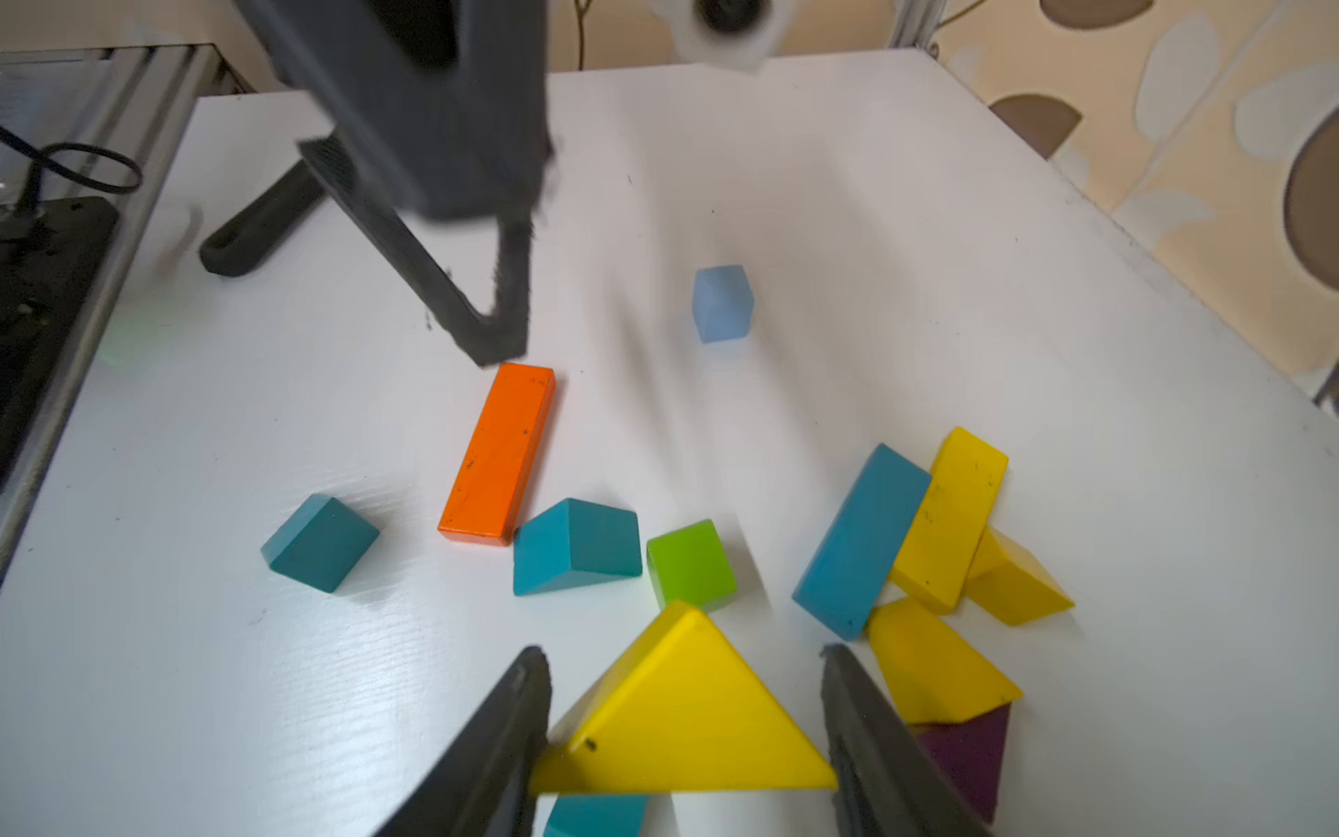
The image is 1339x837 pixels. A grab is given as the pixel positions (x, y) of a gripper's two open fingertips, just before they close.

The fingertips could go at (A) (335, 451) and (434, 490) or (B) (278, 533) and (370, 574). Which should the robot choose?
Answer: B

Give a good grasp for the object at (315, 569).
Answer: [[277, 523], [382, 569]]

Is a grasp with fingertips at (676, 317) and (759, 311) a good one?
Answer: Yes

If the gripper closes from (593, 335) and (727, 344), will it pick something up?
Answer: No

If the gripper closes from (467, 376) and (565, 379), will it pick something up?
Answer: No

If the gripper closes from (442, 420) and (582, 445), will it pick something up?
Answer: Yes

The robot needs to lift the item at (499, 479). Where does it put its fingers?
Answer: [[417, 526], [559, 474]]

